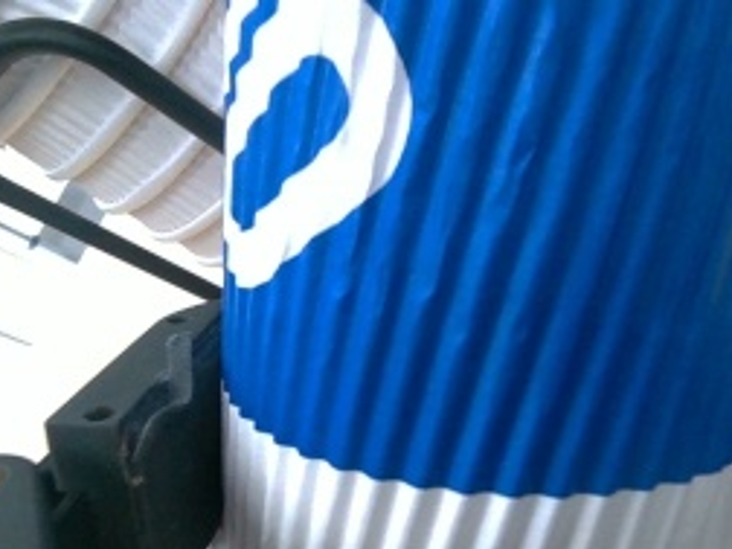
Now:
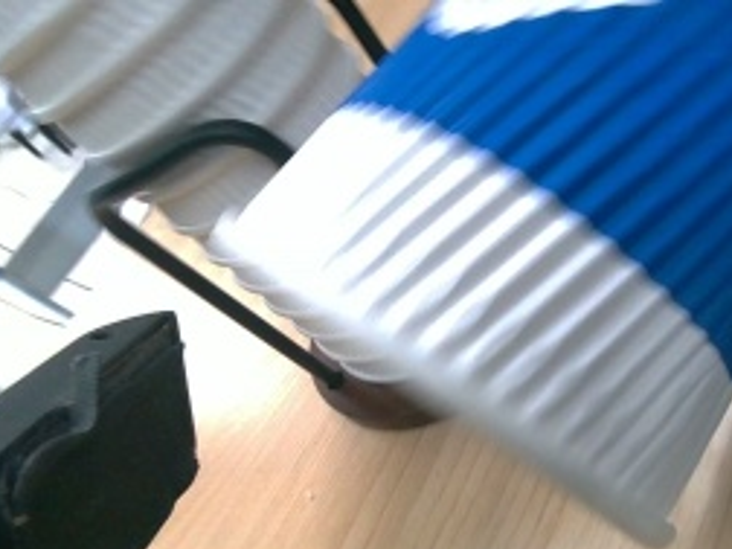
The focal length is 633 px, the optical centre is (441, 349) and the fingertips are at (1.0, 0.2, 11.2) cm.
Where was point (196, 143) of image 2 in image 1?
[0, 51]
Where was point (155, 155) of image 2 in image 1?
out of view
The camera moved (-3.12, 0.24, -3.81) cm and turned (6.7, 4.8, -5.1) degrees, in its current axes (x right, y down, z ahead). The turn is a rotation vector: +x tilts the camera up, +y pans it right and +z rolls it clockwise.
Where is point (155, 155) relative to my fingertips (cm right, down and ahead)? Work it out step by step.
Match in image 1: out of view, so can't triangulate
Estimated depth ≈ 15.3 cm
Right of the camera = (x − centre x) × depth ÷ focal length = (155 − 441) × 15.3 ÷ 633 = -6.9 cm
Down from the camera = (y − centre y) × depth ÷ focal length = (155 − 349) × 15.3 ÷ 633 = -4.7 cm
From the fingertips = (right, down, depth) − fingertips = (-6.9, -4.7, 15.3) − (1.0, 0.2, 11.2) = (-7.9, -4.9, 4.1) cm
Between the fingers? no
